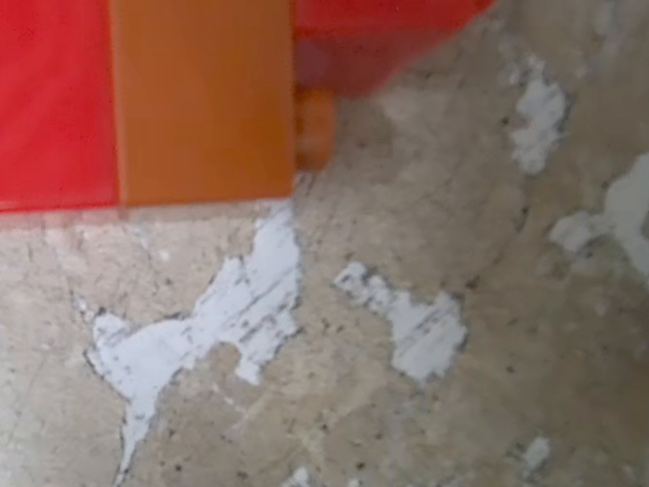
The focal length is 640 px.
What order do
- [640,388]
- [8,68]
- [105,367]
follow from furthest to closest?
1. [640,388]
2. [105,367]
3. [8,68]

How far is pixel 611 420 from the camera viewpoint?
121 mm

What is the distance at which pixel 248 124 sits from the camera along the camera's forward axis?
72 millimetres

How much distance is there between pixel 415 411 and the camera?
0.366ft

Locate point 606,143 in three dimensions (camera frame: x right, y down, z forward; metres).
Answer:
(0.041, -0.013, 0.120)

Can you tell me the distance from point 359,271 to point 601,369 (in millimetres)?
43

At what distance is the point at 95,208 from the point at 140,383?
40mm

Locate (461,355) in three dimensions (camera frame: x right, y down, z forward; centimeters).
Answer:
(2.1, 1.7, 11.4)

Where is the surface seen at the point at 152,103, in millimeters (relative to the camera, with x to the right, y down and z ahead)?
(-18, -14, 69)

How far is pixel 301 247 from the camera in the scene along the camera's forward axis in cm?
10.6

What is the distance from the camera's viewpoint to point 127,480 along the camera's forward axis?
0.319 feet

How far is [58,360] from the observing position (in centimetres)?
9.4

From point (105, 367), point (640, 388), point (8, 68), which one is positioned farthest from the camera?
point (640, 388)

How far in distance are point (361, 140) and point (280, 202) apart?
0.60 inches

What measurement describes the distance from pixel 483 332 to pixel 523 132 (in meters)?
0.03

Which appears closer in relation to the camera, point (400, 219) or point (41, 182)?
point (41, 182)

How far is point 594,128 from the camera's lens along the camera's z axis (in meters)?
0.12

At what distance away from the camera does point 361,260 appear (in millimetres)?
109

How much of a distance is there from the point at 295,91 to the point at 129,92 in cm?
1.9

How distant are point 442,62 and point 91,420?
7.5cm

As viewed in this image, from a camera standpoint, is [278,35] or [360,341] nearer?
[278,35]

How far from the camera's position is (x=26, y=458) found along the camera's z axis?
9.2 centimetres

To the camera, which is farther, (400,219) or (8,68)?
(400,219)
